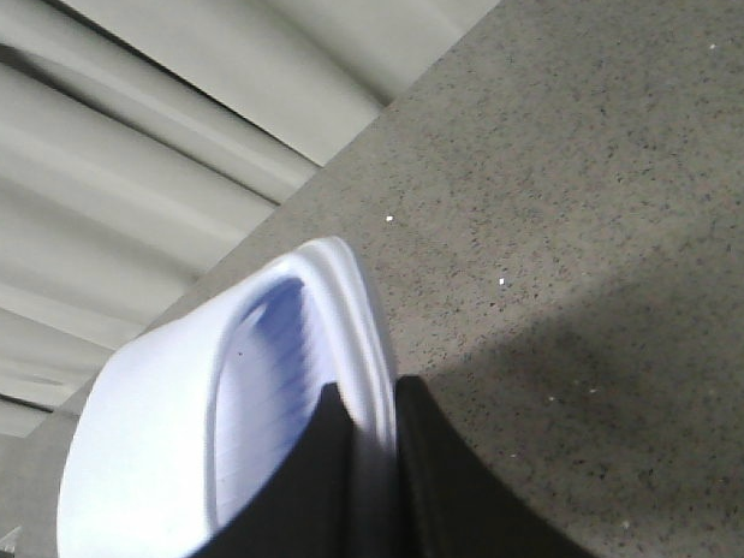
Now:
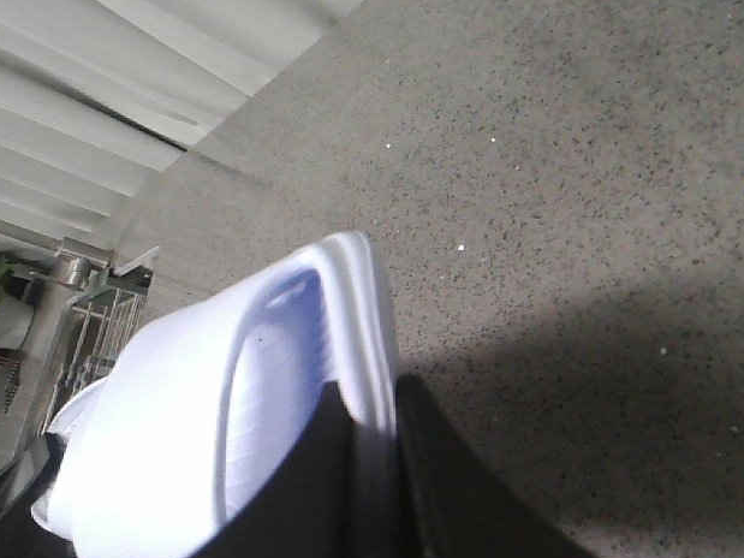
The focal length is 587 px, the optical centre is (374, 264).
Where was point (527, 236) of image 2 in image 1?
hidden
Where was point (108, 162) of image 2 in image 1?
out of view
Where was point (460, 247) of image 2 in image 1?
hidden
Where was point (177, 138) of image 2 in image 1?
[41, 402]
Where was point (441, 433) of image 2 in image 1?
on the gripper
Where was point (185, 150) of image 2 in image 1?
[49, 413]
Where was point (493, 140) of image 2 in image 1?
hidden
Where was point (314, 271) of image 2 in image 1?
moved
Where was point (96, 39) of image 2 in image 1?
out of view
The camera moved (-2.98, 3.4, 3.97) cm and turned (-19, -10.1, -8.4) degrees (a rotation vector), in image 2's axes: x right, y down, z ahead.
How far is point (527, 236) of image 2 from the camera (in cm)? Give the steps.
In image 1: hidden, so can't triangulate
Depth ~ 35.8 cm
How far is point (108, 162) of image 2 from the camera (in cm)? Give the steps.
In image 1: out of view, so can't triangulate
Depth ~ 112.8 cm
